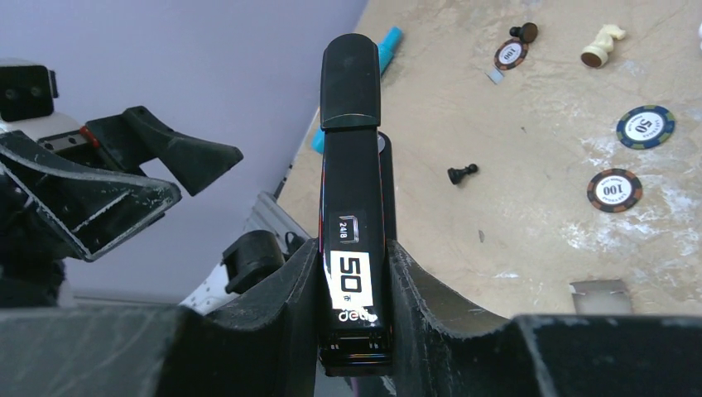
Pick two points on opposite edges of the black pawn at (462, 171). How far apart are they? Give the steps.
True size ≈ 3.3 cm
Endpoints: (449, 178), (475, 165)
Size in the image = √((475 − 449)² + (178 − 165)²) = 29 px
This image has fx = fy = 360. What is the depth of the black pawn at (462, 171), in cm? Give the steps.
Distance from the camera = focal length × true size ÷ size in the image = 360 × 3.3 ÷ 29 = 41.0 cm
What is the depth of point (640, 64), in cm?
32.3
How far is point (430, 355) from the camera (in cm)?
6.3
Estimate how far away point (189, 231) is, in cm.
72.9
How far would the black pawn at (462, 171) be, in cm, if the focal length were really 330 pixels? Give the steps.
Distance from the camera = focal length × true size ÷ size in the image = 330 × 3.3 ÷ 29 = 37.6 cm
